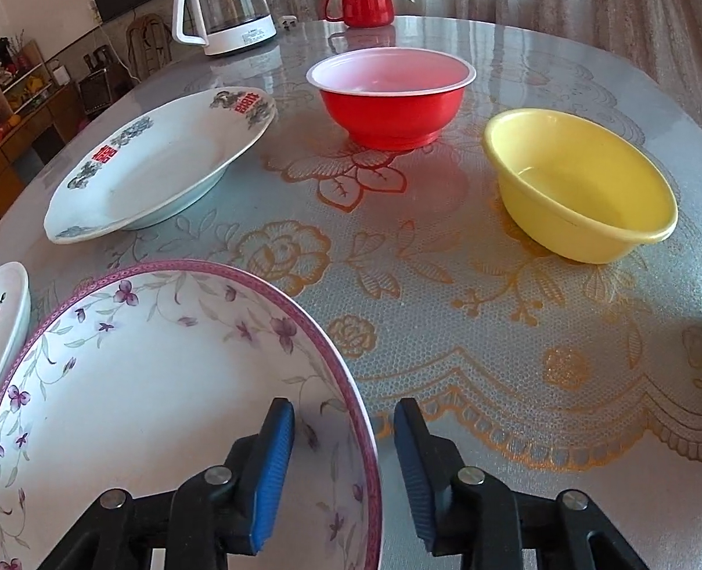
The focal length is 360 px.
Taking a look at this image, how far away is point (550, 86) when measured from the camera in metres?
0.327

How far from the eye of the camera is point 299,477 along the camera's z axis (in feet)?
0.379

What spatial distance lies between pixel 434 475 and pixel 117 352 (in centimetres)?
15.8

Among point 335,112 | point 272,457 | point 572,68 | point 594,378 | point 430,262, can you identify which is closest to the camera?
point 272,457

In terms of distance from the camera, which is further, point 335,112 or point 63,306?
point 335,112

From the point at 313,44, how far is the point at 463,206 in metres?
0.453

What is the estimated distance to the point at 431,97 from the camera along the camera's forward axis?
196 mm

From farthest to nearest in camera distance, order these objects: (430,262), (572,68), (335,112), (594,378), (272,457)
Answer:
(572,68) → (335,112) → (430,262) → (594,378) → (272,457)

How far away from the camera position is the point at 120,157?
0.274 metres

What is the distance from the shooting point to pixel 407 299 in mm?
169

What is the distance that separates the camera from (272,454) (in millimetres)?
85

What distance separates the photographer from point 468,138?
0.832ft

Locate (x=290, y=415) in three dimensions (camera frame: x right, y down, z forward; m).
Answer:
(-0.020, 0.042, 0.110)

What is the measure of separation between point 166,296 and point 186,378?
0.040 m

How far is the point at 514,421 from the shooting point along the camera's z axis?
128 millimetres

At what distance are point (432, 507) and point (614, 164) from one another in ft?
0.746

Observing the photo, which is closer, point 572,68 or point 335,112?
point 335,112

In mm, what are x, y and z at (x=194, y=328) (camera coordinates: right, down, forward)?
(-72, 19, 152)

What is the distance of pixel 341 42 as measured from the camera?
467 millimetres

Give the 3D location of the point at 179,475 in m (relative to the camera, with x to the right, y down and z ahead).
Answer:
(-0.074, 0.081, 0.125)

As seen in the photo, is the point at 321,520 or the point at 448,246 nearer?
the point at 321,520

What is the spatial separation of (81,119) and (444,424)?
316.7 centimetres

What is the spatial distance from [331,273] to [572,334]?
126 mm
